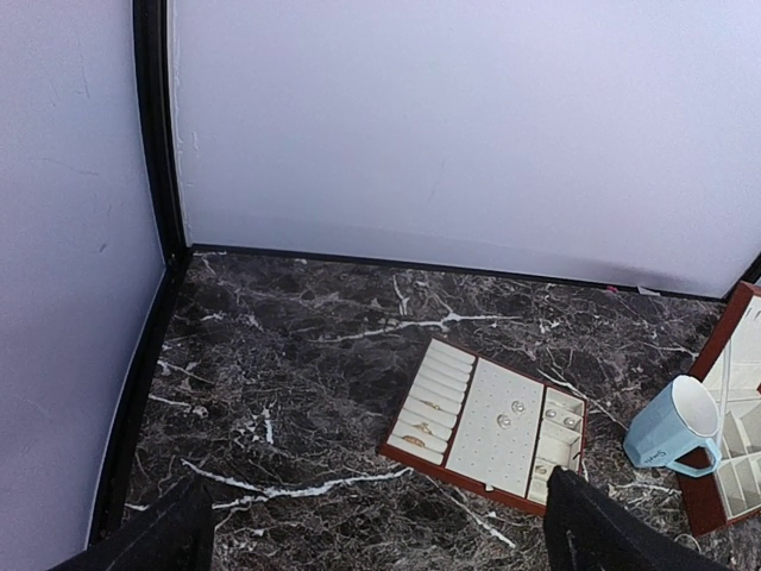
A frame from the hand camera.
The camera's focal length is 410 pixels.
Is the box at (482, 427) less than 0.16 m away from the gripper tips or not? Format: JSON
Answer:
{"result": false}
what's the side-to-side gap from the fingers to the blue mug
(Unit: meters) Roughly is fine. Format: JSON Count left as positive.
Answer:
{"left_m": -0.32}
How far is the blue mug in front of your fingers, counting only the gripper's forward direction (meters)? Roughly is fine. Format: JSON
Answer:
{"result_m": 0.18}
